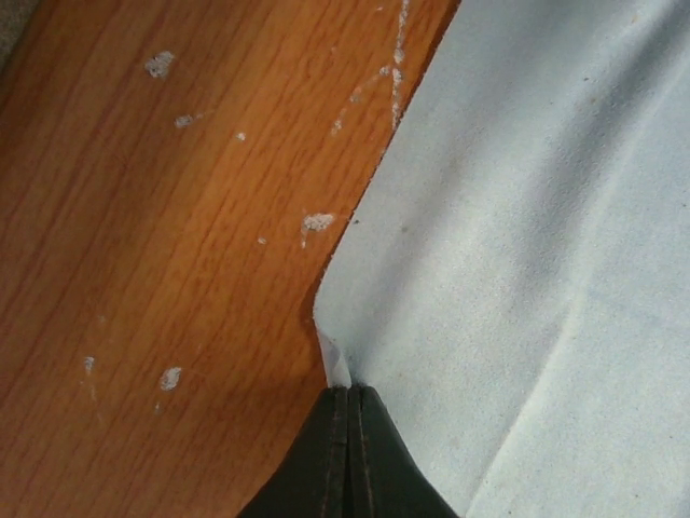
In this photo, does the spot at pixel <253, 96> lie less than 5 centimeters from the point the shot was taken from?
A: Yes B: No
B
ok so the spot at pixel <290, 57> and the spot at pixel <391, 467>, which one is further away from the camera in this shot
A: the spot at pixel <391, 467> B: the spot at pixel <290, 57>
B
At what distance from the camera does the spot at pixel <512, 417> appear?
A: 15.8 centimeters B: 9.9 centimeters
B
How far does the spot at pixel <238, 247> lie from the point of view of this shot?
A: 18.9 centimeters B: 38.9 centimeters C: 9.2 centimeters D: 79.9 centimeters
C
